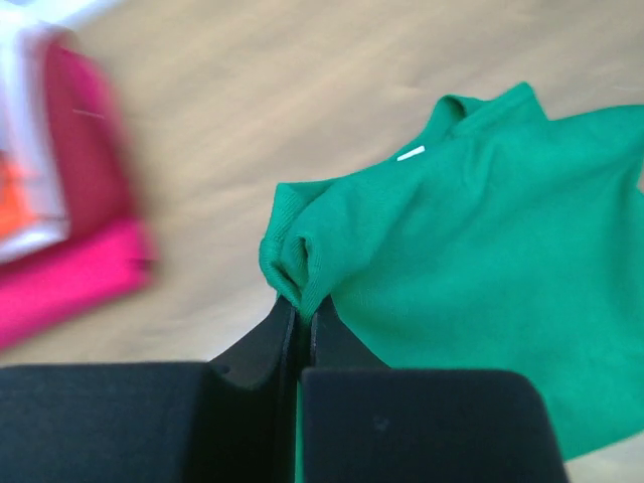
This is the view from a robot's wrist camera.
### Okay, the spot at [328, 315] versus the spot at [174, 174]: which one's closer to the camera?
Between the spot at [174, 174] and the spot at [328, 315], the nearer to the camera turns out to be the spot at [328, 315].

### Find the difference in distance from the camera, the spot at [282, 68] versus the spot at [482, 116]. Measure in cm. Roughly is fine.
From the camera, the spot at [282, 68] is more distant than the spot at [482, 116] by 6 cm.

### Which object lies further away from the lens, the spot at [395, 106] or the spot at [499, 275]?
As for the spot at [395, 106] and the spot at [499, 275], the farther away is the spot at [395, 106].

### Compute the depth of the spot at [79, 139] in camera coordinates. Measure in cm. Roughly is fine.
Measured from the camera, the spot at [79, 139] is 27 cm away.

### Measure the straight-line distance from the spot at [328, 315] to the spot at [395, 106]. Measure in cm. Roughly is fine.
A string stretched from the spot at [328, 315] to the spot at [395, 106] would measure 23 cm.

